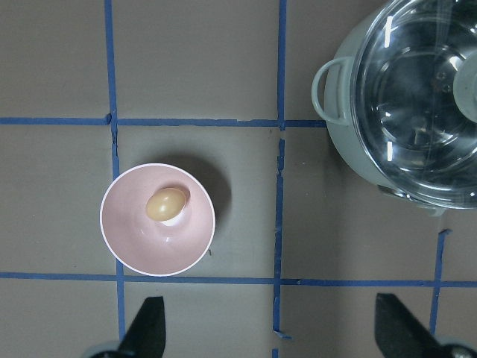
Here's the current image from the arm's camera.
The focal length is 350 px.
### Pushing the lid at column 414, row 74 in a straight line until it touches the egg at column 166, row 204: which way does the lid at column 414, row 74 travel in the camera's view, left or right?
left

### If a robot that mixes up left and right were told to grab the one on the right in this view, which of the lid at column 414, row 74 or the egg at column 166, row 204 would it grab?
the egg

### If the image is read out row by row starting from the top, is the lid at column 414, row 74 reached before the egg at column 166, row 204?
yes

